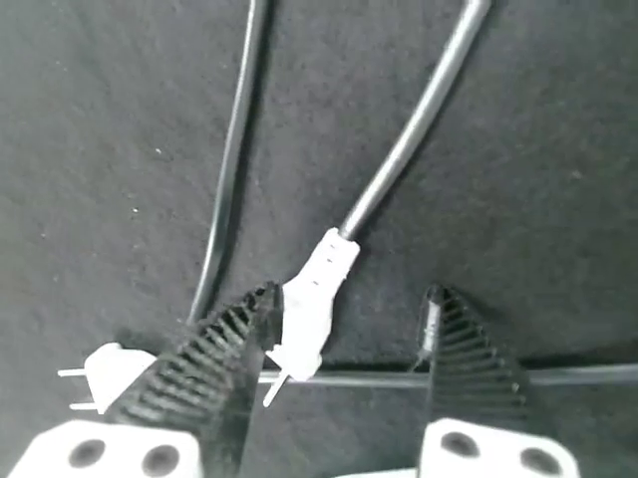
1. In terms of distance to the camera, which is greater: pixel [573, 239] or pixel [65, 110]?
pixel [65, 110]
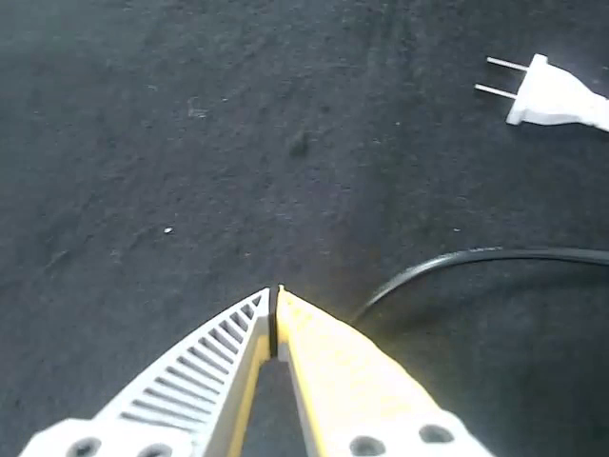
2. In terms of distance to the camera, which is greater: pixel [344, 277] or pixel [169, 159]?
pixel [169, 159]
